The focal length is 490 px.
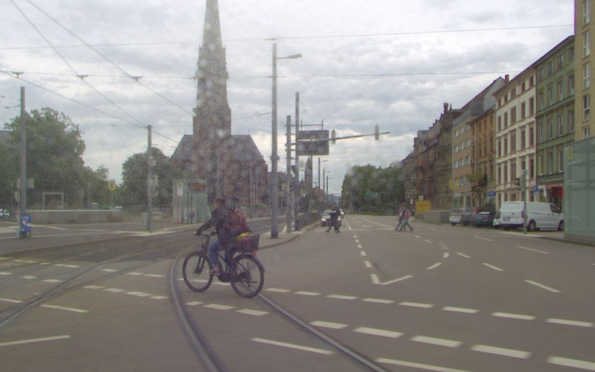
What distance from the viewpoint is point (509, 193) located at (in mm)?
64935

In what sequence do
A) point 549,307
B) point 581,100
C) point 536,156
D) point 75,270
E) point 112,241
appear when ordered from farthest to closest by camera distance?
point 536,156
point 581,100
point 112,241
point 75,270
point 549,307

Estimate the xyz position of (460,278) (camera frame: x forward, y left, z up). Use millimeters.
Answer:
(10515, -3406, -1877)

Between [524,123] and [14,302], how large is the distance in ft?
205

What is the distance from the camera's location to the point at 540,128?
2221 inches

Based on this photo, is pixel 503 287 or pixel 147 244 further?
pixel 147 244

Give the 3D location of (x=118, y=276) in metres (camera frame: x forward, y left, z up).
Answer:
(10.84, 4.09, -1.97)

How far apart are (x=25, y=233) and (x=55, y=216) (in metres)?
25.4

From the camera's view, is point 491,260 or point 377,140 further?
point 377,140

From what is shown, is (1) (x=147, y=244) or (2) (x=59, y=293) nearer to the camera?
(2) (x=59, y=293)

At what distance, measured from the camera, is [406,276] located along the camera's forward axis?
1096 centimetres

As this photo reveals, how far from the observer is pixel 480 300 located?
26.6 feet

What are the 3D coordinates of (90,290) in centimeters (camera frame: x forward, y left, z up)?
(890, 390, -188)

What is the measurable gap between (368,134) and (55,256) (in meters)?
20.1

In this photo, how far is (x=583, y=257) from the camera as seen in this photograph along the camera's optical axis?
51.6 ft

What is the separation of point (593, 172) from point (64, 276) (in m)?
20.5

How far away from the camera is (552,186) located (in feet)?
172

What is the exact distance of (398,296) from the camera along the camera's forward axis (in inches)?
328

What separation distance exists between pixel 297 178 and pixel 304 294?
989 inches

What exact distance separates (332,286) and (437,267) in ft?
13.8

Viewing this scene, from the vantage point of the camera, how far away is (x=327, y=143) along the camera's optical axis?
30.8m

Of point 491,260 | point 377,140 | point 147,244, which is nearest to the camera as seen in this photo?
point 491,260

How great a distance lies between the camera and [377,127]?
3056 cm
